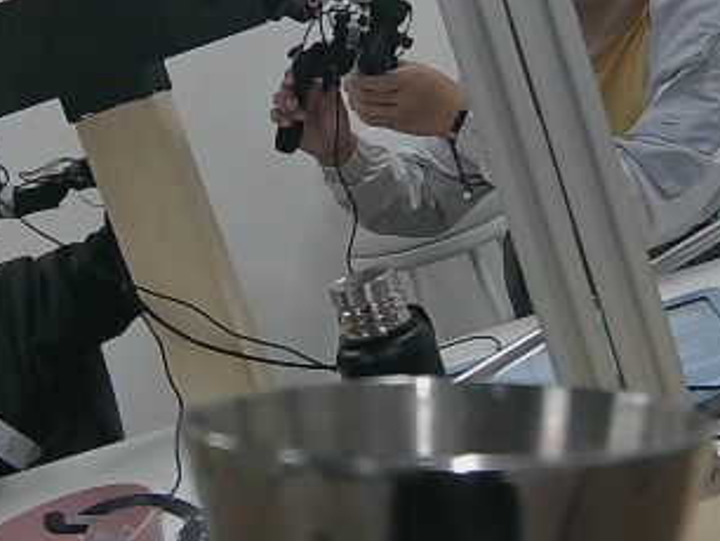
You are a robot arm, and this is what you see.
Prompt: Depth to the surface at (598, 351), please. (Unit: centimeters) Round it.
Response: about 57 centimeters

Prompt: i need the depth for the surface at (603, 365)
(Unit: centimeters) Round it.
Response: about 57 centimeters

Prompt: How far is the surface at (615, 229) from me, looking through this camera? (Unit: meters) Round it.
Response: about 0.55 meters

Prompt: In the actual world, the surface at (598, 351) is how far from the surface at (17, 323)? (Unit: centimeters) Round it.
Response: about 111 centimeters

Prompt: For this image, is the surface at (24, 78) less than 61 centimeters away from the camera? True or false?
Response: false

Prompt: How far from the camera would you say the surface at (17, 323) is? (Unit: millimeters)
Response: about 1510 millimeters

